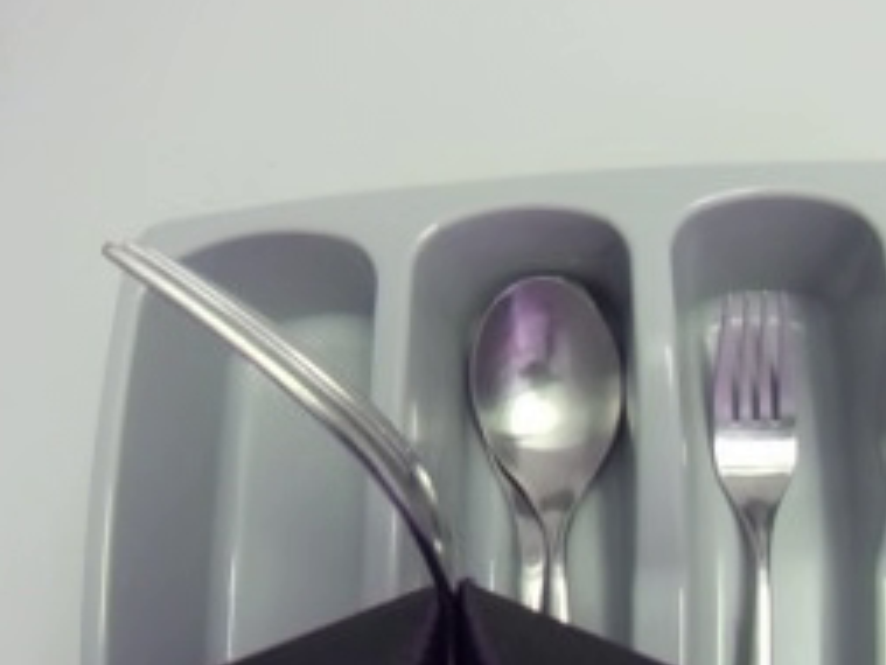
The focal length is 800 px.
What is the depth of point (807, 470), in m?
0.21
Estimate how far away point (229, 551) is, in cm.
25.0
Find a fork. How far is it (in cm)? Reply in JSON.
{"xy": [754, 351], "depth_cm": 21.4}
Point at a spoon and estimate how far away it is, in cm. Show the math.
Pixel: (544, 351)
Endpoints: (488, 449), (611, 449)
Span in pixels = 611 − 488 = 123 px
Actual span ≈ 3.5 cm
Depth = focal length × actual span ÷ span in pixels = 800 × 3.5 ÷ 123 = 22.8 cm
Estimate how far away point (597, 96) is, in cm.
27.4
